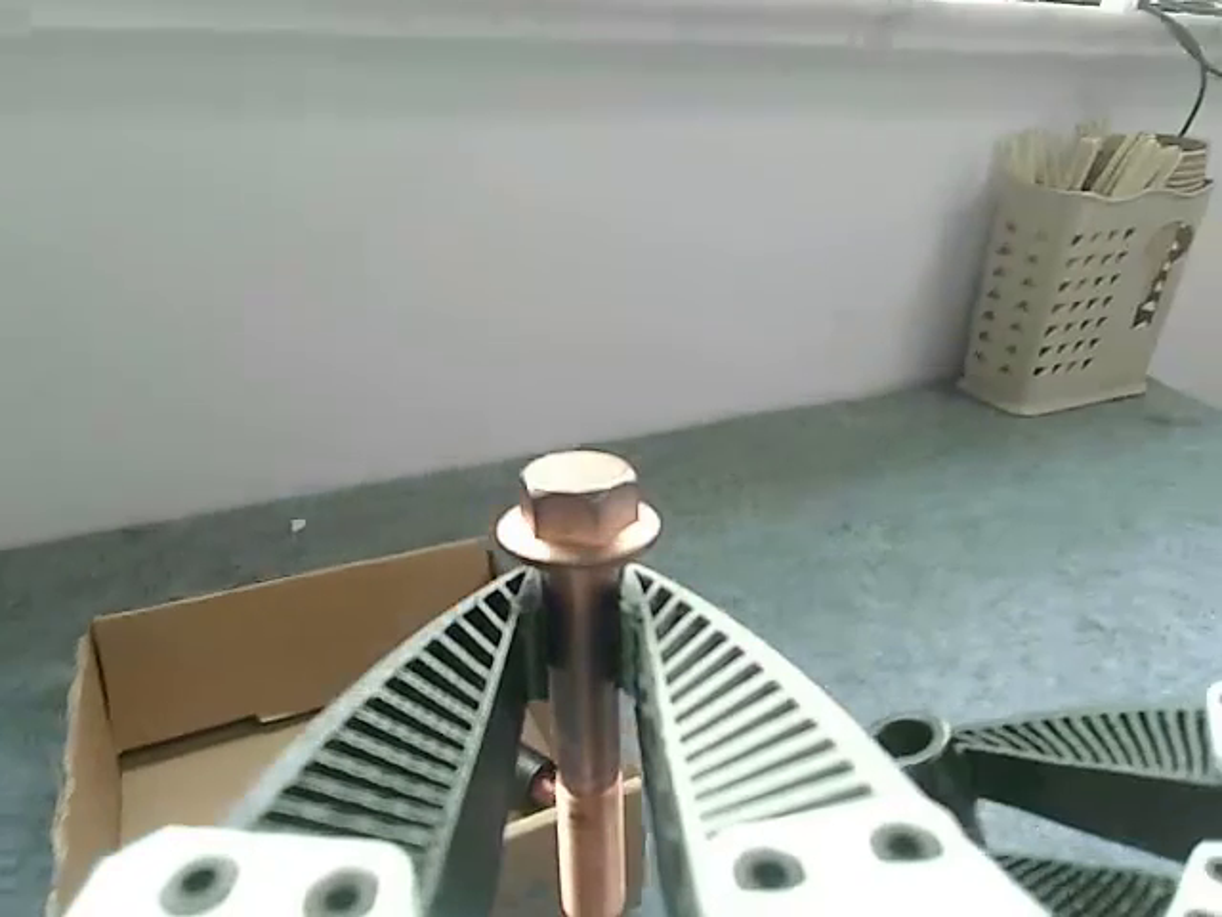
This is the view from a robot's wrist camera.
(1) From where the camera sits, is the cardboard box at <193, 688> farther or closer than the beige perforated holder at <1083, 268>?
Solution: Closer.
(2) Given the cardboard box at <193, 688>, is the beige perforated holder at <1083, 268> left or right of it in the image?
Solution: Right.
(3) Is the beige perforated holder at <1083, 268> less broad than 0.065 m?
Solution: No.
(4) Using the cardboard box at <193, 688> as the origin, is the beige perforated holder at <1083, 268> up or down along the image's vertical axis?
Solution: Up.
